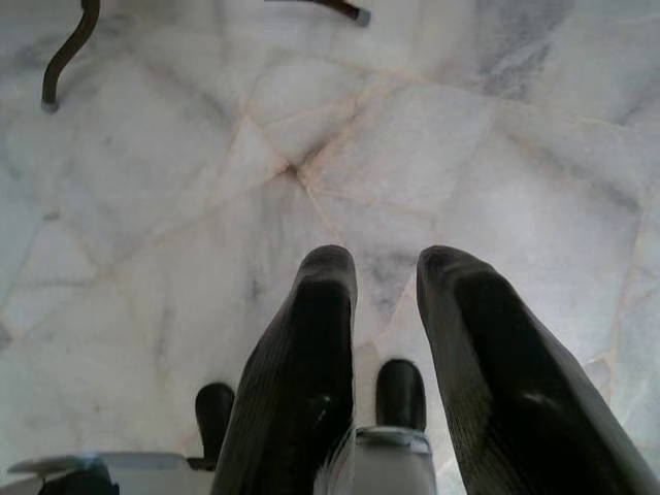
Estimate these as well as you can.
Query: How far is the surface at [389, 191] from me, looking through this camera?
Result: The surface at [389, 191] sits about 69.2 cm away.
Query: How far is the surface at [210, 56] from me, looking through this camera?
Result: The surface at [210, 56] sits about 82.6 cm away.
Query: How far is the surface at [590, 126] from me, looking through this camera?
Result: The surface at [590, 126] sits about 66.5 cm away.
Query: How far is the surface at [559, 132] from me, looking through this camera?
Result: The surface at [559, 132] sits about 67.0 cm away.
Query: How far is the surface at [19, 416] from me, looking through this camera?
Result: The surface at [19, 416] sits about 71.1 cm away.
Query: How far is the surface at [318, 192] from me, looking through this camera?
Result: The surface at [318, 192] sits about 71.1 cm away.
